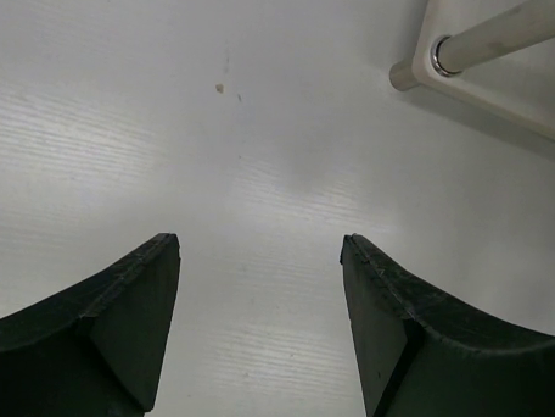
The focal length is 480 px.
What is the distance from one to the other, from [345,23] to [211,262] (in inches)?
8.60

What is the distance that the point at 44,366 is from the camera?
0.217 ft

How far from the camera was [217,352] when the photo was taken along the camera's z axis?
362 mm

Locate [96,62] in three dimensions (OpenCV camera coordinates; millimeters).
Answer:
(-126, -102, 328)

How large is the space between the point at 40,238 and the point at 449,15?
0.326m

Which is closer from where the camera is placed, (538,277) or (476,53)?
(476,53)

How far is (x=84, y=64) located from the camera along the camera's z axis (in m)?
0.326

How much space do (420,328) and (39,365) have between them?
0.056m

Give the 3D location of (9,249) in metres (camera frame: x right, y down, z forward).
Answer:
(-0.179, 0.027, 0.317)

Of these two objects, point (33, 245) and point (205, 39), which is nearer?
point (33, 245)

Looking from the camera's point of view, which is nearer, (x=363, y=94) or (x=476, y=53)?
(x=476, y=53)

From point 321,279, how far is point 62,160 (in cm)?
21.2

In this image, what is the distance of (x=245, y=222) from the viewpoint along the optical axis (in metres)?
0.364

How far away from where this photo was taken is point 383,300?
0.093 meters

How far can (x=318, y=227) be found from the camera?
1.251 ft

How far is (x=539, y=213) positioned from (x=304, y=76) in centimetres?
26.1

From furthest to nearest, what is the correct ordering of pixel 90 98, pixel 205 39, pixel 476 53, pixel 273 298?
1. pixel 273 298
2. pixel 205 39
3. pixel 90 98
4. pixel 476 53

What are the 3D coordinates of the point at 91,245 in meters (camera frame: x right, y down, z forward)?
(-0.129, 0.026, 0.332)

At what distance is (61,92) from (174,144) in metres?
0.084

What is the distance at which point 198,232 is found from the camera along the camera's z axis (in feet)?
1.161

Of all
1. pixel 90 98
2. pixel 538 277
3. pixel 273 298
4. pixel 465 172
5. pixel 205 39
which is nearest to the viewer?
pixel 90 98

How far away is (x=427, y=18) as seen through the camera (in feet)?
1.122

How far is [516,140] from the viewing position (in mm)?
436
